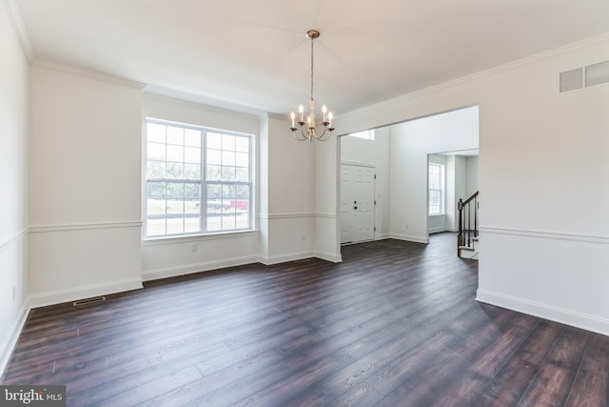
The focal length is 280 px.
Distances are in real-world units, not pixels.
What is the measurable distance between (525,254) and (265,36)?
3.50 meters

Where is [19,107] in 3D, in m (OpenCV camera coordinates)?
(-2.72, -0.92, 2.70)

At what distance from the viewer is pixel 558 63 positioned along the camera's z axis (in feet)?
9.34

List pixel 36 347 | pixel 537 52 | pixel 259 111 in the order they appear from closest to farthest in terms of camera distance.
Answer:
pixel 36 347, pixel 537 52, pixel 259 111

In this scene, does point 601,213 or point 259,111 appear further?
point 259,111

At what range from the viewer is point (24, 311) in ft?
9.62

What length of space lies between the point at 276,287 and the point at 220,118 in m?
2.95

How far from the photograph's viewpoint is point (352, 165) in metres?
7.57

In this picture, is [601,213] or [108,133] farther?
[108,133]

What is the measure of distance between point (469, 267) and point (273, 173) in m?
3.85

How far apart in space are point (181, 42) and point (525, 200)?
3.92 meters

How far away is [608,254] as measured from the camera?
2.60 m

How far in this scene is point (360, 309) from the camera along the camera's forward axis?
3164 mm

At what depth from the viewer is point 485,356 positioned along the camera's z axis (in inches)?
88.4

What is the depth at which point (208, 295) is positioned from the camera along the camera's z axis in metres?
3.59

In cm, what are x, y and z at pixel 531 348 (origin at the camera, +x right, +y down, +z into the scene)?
(190, 121, 236)

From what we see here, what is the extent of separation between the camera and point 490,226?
331 cm

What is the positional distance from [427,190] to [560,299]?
5.01 metres

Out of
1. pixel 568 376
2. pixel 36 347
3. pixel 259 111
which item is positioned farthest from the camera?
pixel 259 111

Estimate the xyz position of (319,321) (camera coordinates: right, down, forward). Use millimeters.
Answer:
(149, 1191, 2855)

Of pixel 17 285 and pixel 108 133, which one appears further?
pixel 108 133

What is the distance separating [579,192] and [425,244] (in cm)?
471

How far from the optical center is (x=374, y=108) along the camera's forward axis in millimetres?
4586
